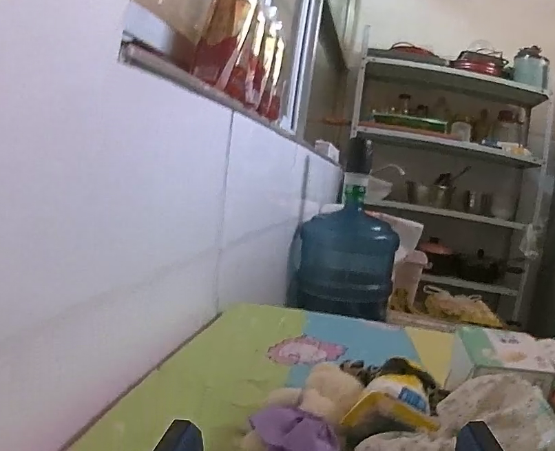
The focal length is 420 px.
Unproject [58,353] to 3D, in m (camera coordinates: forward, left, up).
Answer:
(0.253, 0.152, -0.078)

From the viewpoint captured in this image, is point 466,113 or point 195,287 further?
point 466,113

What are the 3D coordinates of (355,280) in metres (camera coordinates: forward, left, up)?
(1.086, -0.203, -0.142)

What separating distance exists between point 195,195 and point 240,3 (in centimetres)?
26.2

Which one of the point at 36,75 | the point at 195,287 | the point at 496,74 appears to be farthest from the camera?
the point at 496,74

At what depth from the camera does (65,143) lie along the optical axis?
0.251m

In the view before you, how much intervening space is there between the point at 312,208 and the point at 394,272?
425 millimetres

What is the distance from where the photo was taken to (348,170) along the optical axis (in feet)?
3.644

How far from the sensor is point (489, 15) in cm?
215.7

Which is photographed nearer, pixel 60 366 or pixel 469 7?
pixel 60 366

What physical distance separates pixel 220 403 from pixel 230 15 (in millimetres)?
452

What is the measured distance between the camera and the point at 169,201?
41.2 cm

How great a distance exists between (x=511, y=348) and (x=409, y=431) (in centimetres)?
12.0

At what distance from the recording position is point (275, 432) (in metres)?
0.230

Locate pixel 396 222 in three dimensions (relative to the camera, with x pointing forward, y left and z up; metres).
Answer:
(1.450, -0.414, 0.016)

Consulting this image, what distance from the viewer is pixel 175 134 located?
40.7cm

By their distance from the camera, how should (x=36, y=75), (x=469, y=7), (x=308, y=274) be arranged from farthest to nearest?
1. (x=469, y=7)
2. (x=308, y=274)
3. (x=36, y=75)

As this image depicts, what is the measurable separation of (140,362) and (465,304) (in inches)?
55.83

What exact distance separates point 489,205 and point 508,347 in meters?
2.157

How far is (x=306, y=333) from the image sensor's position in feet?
1.563

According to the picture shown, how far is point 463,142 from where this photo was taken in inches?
77.26

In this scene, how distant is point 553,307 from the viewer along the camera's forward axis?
1822 mm

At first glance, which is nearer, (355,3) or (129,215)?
(129,215)
